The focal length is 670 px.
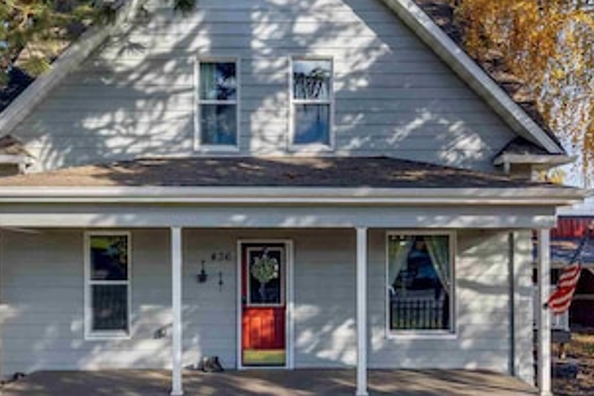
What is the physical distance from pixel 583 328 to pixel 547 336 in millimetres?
16388

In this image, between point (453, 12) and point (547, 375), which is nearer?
point (547, 375)

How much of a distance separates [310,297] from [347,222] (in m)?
2.17

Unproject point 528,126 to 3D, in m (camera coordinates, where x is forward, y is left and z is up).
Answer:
(10.78, -3.58, 1.08)

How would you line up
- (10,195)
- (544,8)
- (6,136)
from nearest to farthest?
1. (10,195)
2. (6,136)
3. (544,8)

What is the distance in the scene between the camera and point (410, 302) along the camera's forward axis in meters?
10.9

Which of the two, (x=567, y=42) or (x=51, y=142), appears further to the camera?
(x=567, y=42)

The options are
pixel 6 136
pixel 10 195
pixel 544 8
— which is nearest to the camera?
pixel 10 195

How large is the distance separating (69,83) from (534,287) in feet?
27.6

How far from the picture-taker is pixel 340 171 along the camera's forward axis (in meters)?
10.00

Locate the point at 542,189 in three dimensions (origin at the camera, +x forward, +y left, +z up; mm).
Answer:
(9001, -3191, 91)

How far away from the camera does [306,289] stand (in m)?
10.7

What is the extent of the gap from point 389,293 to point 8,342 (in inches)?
243

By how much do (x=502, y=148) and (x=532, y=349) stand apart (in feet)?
10.8

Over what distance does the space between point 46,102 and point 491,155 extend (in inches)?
284

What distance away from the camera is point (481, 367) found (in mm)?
10709

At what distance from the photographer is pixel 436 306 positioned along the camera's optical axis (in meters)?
10.9

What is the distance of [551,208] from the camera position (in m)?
9.16

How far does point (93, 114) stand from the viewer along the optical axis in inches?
425

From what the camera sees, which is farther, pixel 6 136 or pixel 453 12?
pixel 453 12

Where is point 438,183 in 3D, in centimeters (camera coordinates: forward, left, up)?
(941, -193, 18)

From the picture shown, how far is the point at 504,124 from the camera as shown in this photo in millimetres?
11145

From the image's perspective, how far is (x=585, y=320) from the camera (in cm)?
2407
